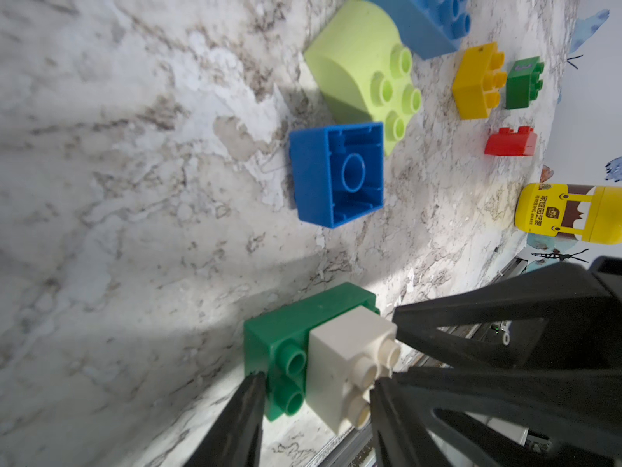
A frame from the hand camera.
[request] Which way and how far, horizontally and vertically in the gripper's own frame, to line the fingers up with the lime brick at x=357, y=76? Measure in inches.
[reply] 0.6 in to the right and 3.7 in up
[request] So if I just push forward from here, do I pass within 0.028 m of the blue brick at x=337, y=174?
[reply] no
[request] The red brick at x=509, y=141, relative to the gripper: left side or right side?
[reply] right
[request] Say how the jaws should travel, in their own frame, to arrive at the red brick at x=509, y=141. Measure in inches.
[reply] 7.4 in to the right, 2.0 in up and 8.0 in forward
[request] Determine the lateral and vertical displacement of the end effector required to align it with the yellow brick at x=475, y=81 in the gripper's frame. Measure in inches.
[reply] 4.3 in to the right and 3.8 in up
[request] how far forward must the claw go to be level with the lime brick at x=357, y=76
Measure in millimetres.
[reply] 47 mm
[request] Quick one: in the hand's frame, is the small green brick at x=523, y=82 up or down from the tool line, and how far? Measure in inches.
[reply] 3.9 in up
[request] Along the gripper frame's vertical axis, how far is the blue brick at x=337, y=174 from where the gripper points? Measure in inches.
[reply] 2.5 in up
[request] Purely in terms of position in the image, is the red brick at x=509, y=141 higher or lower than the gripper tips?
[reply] higher
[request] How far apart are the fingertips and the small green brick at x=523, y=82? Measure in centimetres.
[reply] 33.0 cm
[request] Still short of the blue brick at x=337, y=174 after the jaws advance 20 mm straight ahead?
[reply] yes
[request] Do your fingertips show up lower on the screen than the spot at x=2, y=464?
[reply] no
